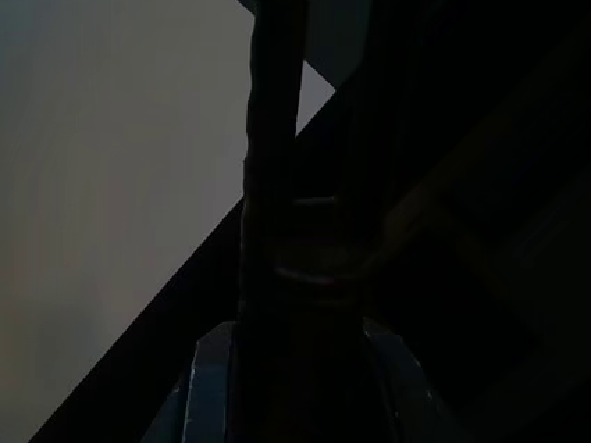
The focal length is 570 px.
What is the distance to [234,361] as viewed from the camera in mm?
85

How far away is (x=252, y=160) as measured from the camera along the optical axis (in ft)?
0.26

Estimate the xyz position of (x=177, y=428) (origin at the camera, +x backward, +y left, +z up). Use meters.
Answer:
(-0.072, 0.015, -0.027)

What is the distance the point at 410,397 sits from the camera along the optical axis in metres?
0.08

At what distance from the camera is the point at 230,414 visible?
0.07m

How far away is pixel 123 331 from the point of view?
69.5cm

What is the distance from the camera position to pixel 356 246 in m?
0.08

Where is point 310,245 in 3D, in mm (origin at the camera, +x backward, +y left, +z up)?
(-80, -2, -3)

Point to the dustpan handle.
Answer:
[289, 190]

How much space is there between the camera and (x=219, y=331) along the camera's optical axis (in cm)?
9.2

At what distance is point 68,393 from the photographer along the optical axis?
0.73 metres
